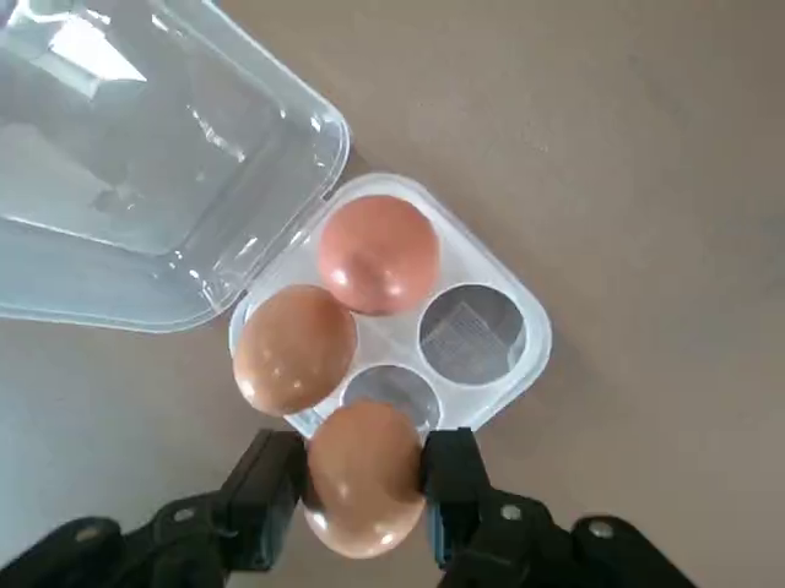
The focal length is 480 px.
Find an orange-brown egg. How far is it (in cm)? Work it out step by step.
Position in the image: (362, 472)
Edge pixels: (364, 401), (364, 557)
Span in the image = 557 - 401 = 156 px
True span ≈ 4.2 cm
Distance from the camera = focal length * true span / span in the image = 480 * 4.2 / 156 = 12.9 cm
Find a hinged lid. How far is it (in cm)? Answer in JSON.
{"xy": [135, 183], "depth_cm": 16.0}
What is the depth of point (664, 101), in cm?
18.5
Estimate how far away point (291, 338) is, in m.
0.166
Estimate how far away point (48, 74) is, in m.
0.187
